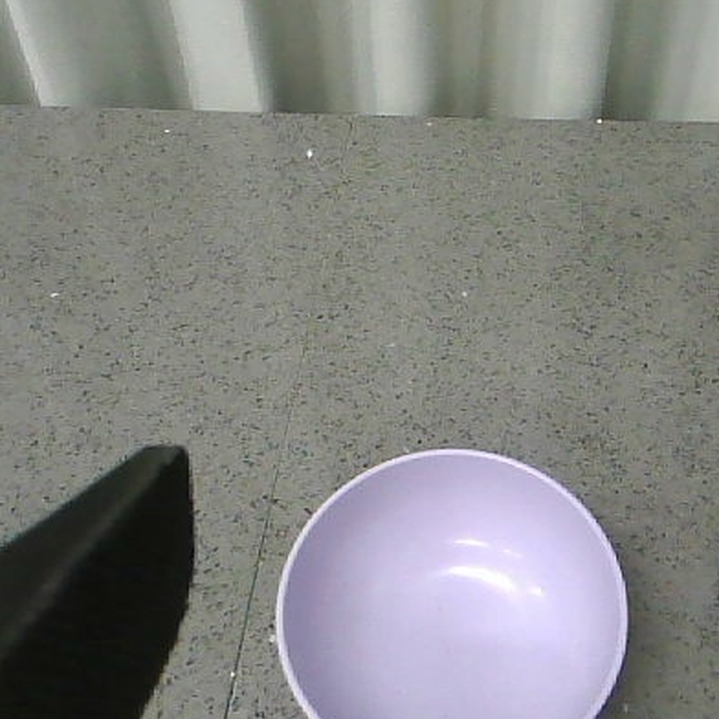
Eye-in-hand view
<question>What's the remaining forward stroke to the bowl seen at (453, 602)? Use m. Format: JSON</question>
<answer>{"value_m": 0.220}</answer>
